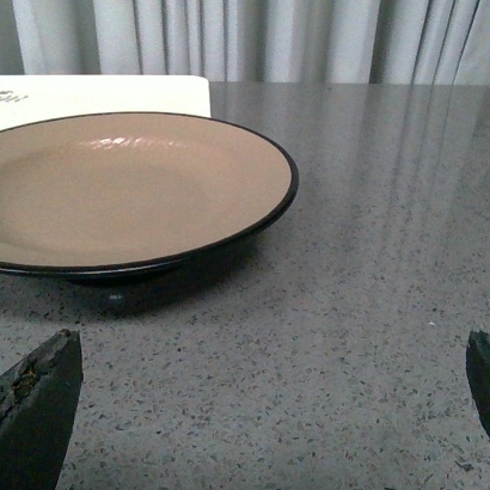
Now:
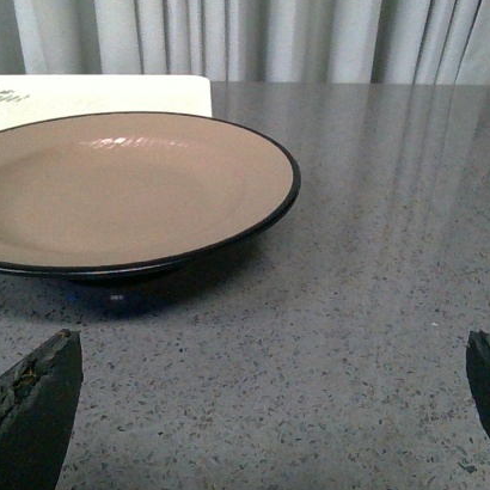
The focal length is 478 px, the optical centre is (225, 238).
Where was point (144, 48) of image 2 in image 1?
[142, 49]
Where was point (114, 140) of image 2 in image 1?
[112, 140]
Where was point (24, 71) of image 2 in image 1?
[23, 71]
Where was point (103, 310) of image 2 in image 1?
[101, 309]
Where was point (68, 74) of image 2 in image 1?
[67, 75]
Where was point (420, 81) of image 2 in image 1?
[418, 82]
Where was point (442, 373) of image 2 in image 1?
[440, 372]
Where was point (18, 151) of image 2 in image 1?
[17, 151]
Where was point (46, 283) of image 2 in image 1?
[44, 283]
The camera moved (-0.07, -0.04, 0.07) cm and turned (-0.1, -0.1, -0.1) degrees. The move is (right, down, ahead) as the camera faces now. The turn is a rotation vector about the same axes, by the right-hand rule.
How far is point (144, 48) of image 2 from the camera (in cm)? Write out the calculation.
Match in image 1: (142, 49)
Lens distortion: small
With the camera's turn undone = (142, 49) rotated by (0.1, 0.1, 0.1) degrees = (143, 48)
Shift in x = 143 - 144 = -1 px, too small to triangulate
Estimated depth: about 68.4 cm
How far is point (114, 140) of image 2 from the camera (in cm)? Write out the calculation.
Match in image 1: (112, 140)
Lens distortion: small
With the camera's turn undone = (112, 140) rotated by (0.1, 0.1, 0.1) degrees = (113, 139)
Shift in x = 113 - 114 = -1 px, too small to triangulate
Estimated depth: about 35.9 cm
